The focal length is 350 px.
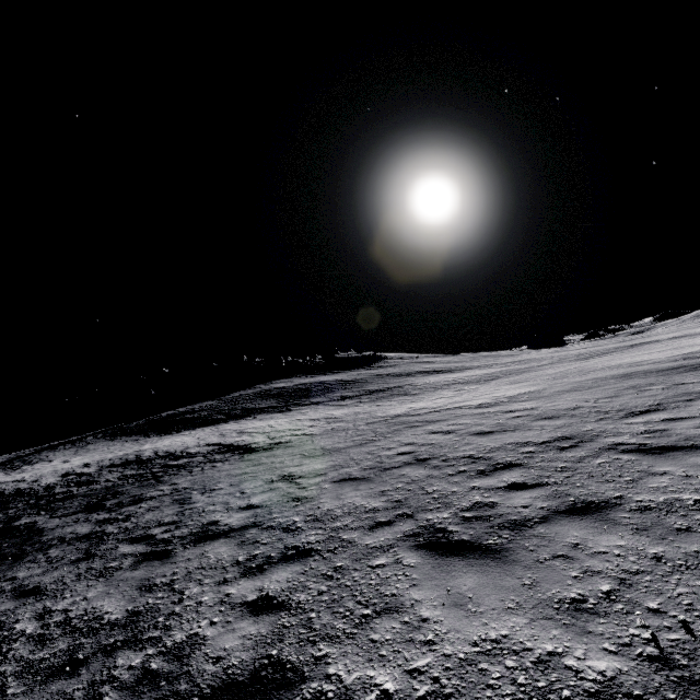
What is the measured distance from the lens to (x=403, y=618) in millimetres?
3373

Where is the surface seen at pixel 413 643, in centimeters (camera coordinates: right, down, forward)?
(56, 255, 304)

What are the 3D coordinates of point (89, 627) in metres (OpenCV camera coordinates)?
(-3.59, 3.82, 4.82)

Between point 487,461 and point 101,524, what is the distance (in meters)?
10.8

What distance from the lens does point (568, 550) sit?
3754mm

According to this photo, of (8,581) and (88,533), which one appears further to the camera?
(88,533)

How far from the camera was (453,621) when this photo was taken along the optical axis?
3174 millimetres

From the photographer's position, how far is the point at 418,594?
12.0ft

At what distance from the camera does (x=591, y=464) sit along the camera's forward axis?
5.80 meters

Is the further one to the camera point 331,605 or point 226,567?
point 226,567

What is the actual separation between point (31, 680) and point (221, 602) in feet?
7.02

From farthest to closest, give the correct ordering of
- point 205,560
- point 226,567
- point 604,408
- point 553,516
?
point 604,408 → point 205,560 → point 226,567 → point 553,516

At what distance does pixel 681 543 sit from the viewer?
3.45 meters

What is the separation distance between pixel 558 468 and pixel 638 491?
55.1 inches

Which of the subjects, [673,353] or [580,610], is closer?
[580,610]

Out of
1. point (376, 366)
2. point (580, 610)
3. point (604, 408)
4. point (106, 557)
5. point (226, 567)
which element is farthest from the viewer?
point (376, 366)

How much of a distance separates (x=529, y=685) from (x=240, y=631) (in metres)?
2.94

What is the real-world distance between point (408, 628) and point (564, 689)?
130 cm

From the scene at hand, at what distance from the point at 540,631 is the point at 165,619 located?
4.40 m

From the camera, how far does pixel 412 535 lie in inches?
193

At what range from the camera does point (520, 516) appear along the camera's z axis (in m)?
4.68

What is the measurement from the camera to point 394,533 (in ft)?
16.7

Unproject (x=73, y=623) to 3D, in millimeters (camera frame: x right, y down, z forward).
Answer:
(-3961, 3929, 5020)
